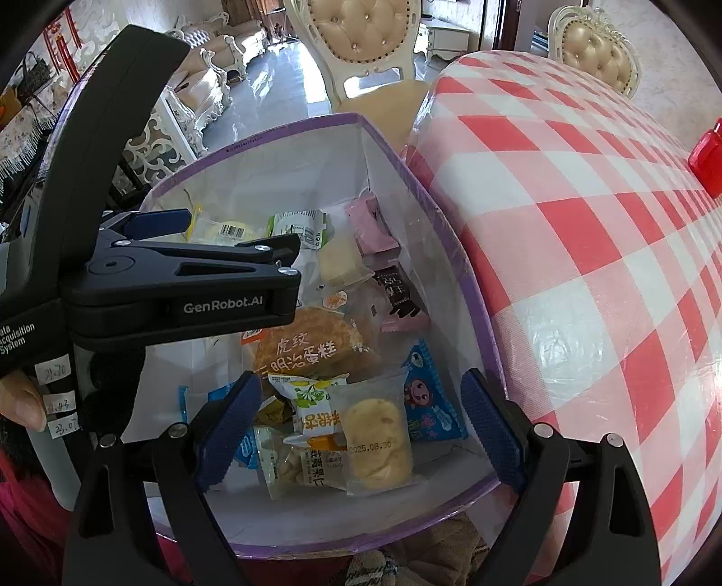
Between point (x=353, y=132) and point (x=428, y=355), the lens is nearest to point (x=428, y=355).
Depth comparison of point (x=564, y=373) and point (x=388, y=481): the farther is point (x=388, y=481).
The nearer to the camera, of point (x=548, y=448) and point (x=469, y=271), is point (x=548, y=448).
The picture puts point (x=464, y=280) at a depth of fourteen centimetres.
